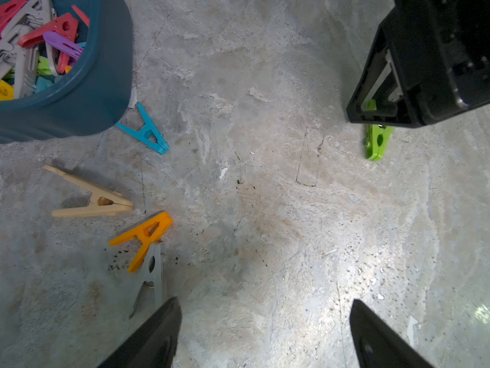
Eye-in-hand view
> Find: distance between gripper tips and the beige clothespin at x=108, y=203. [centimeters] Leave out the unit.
15.8
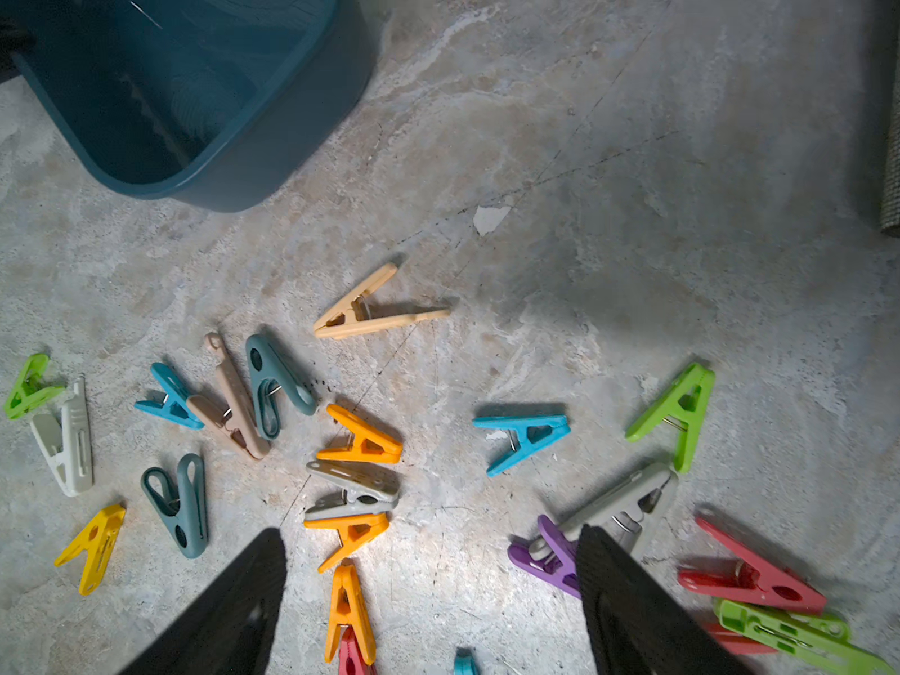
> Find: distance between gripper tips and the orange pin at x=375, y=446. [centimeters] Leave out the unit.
12.6
